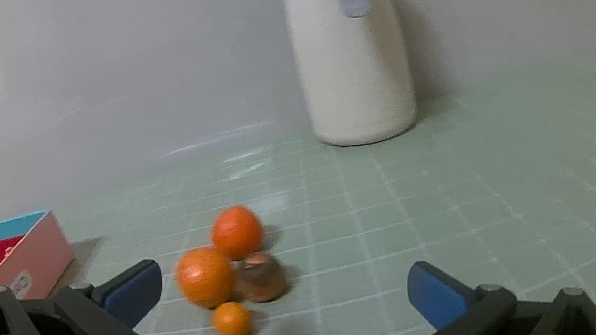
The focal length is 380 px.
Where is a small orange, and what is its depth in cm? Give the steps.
Location: (202, 271)
Edge pixels: (204, 247), (204, 307)
Size in the image = 307 - 247 = 60 px
Actual size: about 3.6 cm
Depth = focal length * actual size / size in the image = 380 * 3.6 / 60 = 22.8 cm
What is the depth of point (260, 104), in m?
0.53
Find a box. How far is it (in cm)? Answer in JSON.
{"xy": [23, 252], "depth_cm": 26.5}
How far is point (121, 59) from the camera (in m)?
0.51
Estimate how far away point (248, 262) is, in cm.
22.4
